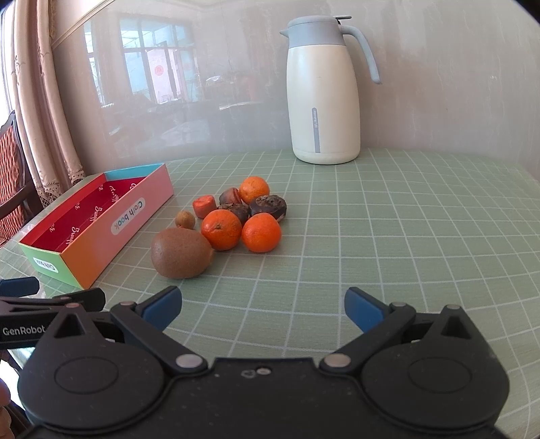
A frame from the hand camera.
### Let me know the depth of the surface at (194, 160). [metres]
0.543 metres.

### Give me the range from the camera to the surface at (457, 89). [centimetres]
35.8 centimetres.

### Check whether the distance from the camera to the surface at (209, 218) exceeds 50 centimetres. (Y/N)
N.

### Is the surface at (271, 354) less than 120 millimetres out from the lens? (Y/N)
N.

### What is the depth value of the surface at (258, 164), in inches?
18.5 inches.

